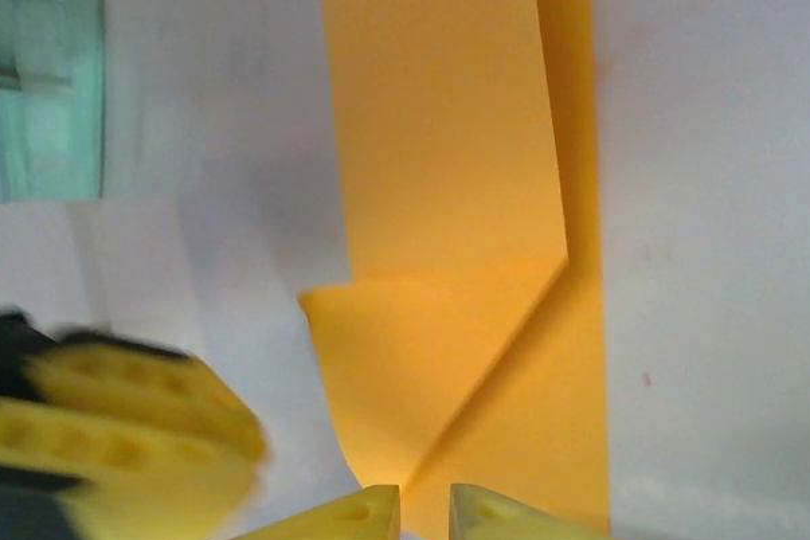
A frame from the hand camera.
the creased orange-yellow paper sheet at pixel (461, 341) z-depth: 16cm
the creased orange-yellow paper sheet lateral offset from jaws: Right 1cm
